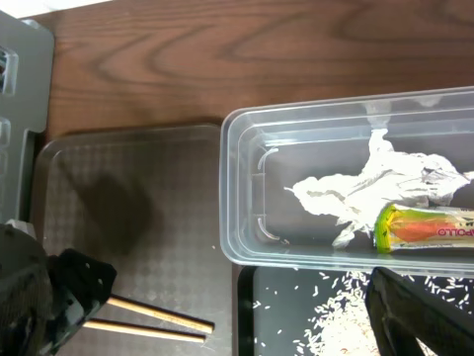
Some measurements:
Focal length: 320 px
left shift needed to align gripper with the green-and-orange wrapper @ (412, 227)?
No
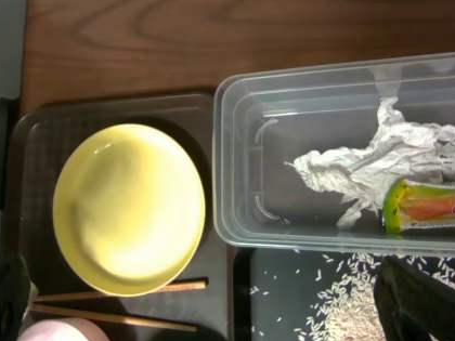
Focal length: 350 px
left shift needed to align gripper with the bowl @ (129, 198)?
Yes
